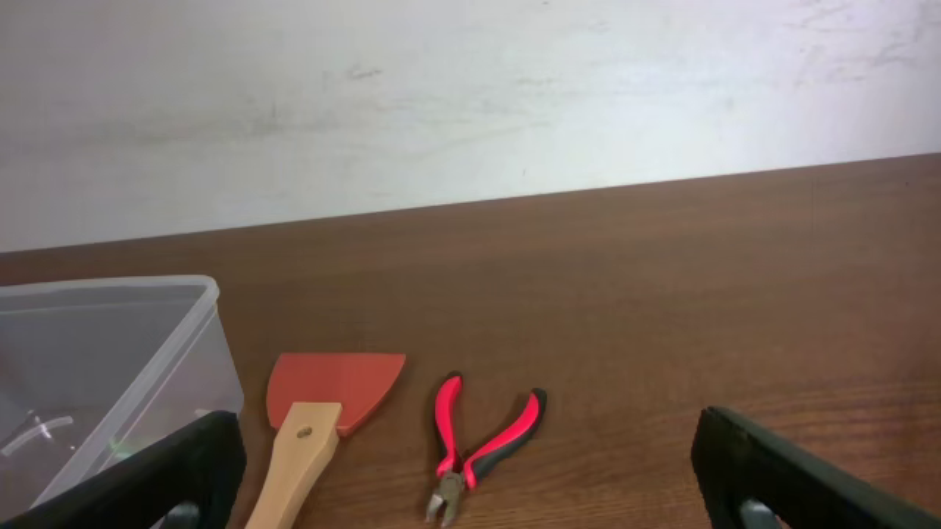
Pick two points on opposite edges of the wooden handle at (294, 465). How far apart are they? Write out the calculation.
Physical size ≈ 3.0 cm
Opposite edges: (272, 458), (319, 474)
Size in the image = √((319 - 272)² + (474 - 458)²) = 50 px
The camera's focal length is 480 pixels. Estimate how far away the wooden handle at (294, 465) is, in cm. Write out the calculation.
Distance = focal length × physical size / size in the image = 480 × 3.0 / 50 = 28.8 cm
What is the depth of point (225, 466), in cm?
8.9
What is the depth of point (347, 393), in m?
0.332
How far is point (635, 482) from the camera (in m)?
0.273
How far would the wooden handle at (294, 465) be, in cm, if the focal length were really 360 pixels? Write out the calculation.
Distance = focal length × physical size / size in the image = 360 × 3.0 / 50 = 21.6 cm
